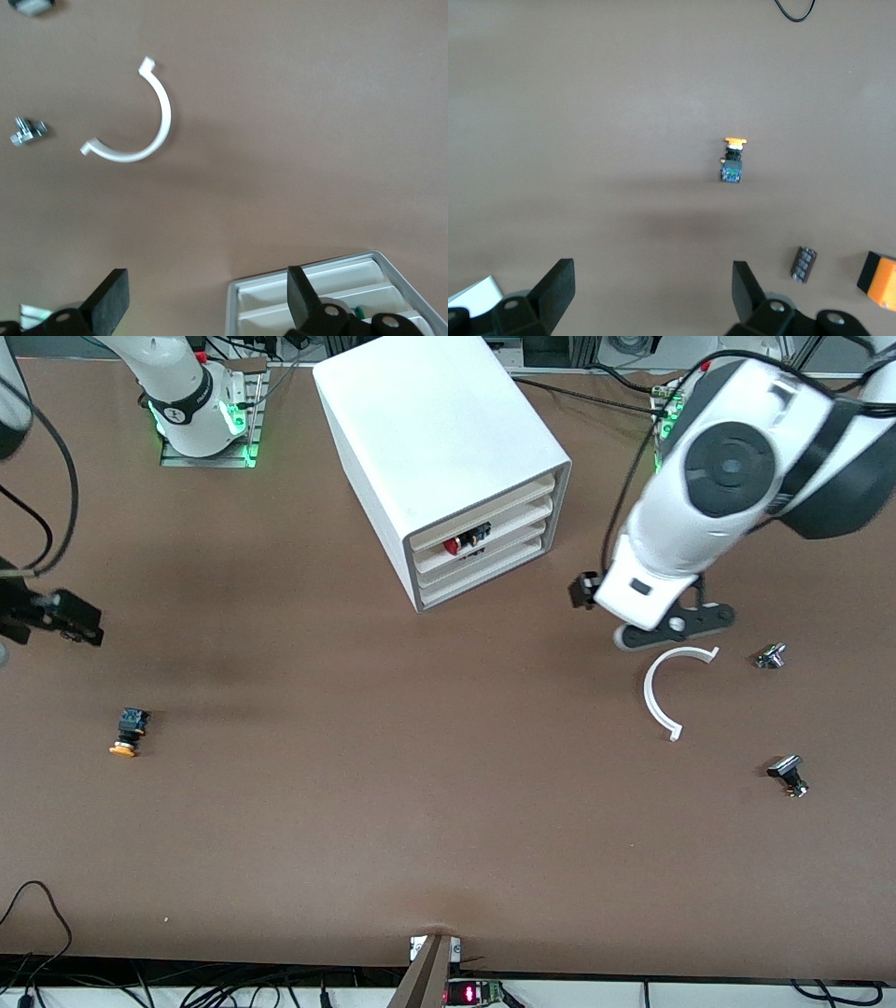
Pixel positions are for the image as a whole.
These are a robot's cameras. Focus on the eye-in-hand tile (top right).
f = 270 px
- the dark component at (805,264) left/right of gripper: right
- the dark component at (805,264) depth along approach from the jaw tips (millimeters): 319
